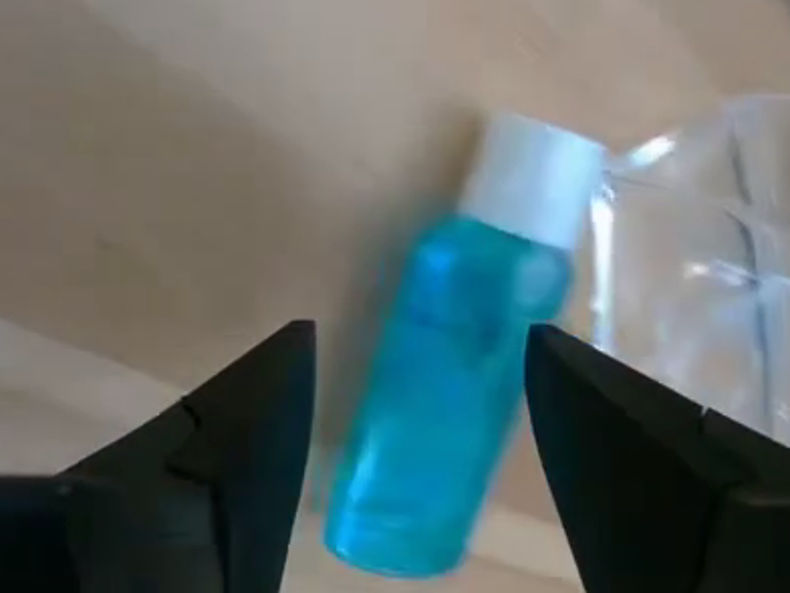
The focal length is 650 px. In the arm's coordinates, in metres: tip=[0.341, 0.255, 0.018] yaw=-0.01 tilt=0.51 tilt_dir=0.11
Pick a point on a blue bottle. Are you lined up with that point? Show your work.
Blue bottle: at (452, 380)
Going straight down, the gripper lands at: (401, 338)
Error right in the image ≈ 0.007 m
Error up in the image ≈ -0.007 m
Image right, in the arm's axes = (cos(yaw), sin(yaw)) = (cos(-0.01), sin(-0.01)) = (1.000, -0.010)
Image up, in the arm's axes = (-sin(yaw), cos(yaw)) = (0.010, 1.000)
Move = error right · image right + error up · image up = 0.007 · (1.000, -0.010) + (-0.007) · (0.010, 1.000) = (0.007, -0.007) m
Goal = tip + move = (0.341, 0.255) + (0.007, -0.007) = (0.348, 0.248) m
Distance to move = √(0.007² + (-0.007)²) = 0.010 m
Lined up (within 0.02 m)? 0.010 < 0.02, so yes
